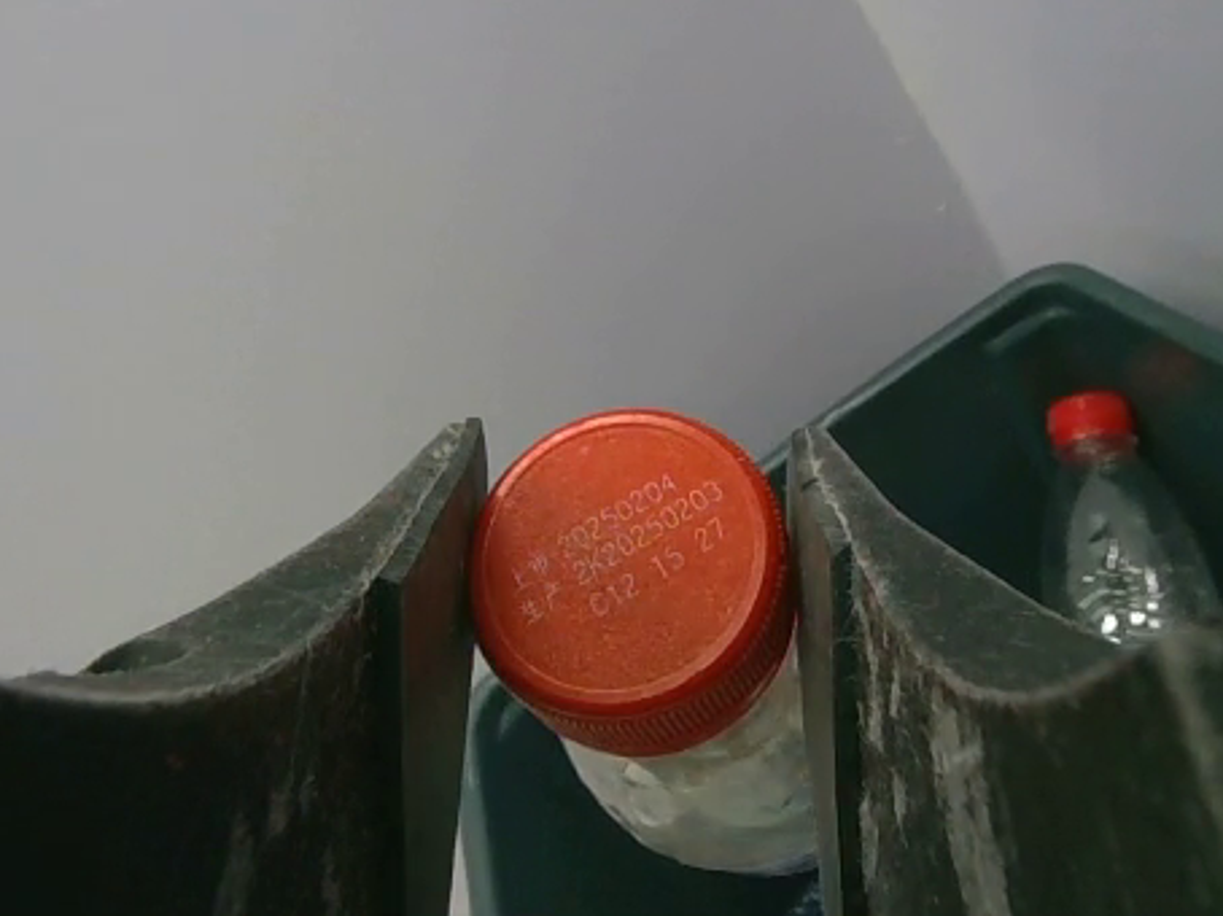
Q: If your gaze crosses the photo side to side and lands on the red cap at (626, 564) earlier than the bottle at (1124, 564), which edge is it heading toward, right or left?
A: right
Q: Which direction, as seen by the camera, would carry the bottle at (1124, 564) toward the red cap at (626, 564) rather than away from it: left or right?
A: left
Q: Suppose the red cap at (626, 564) and the bottle at (1124, 564) traded spots. Would the red cap at (626, 564) then be farther from the camera than the bottle at (1124, 564)?
A: yes
